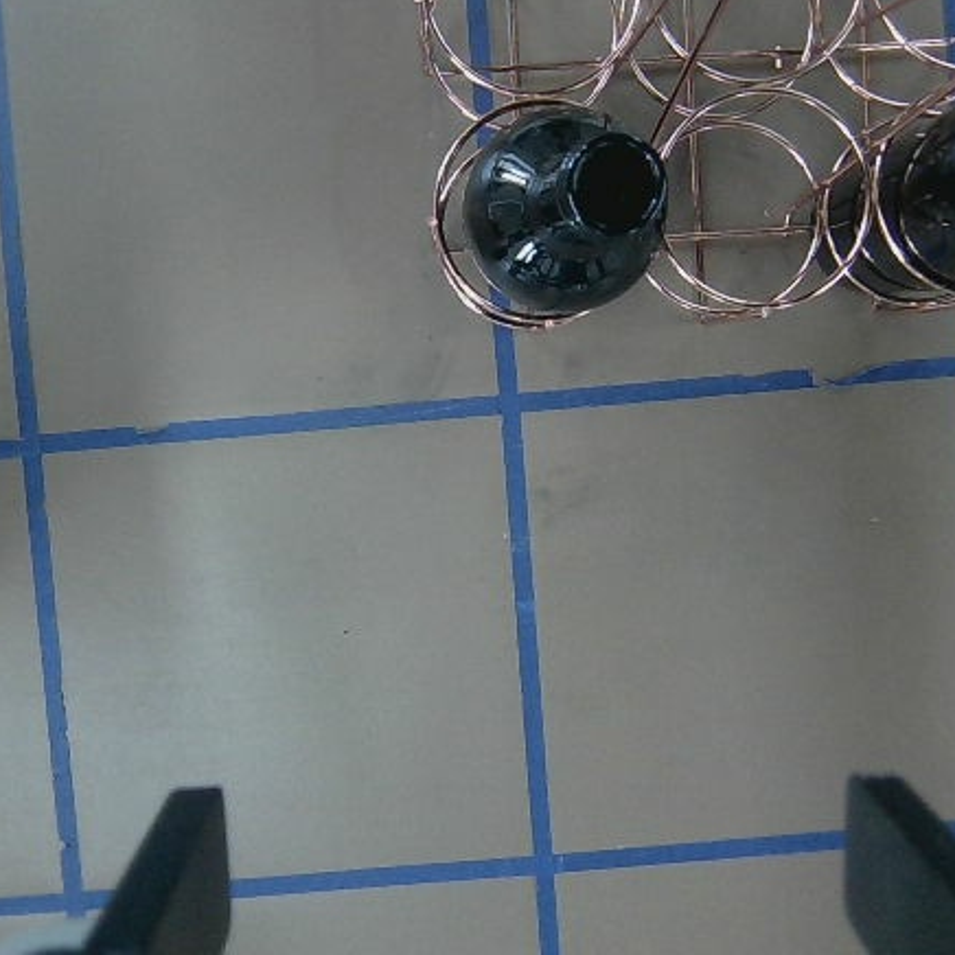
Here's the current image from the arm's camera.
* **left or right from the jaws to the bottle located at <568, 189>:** Right
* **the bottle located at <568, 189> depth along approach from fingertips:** 113mm
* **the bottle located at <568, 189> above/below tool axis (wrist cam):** Up by 107mm
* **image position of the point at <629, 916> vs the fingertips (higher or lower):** Lower
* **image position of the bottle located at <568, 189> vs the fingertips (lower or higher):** Higher
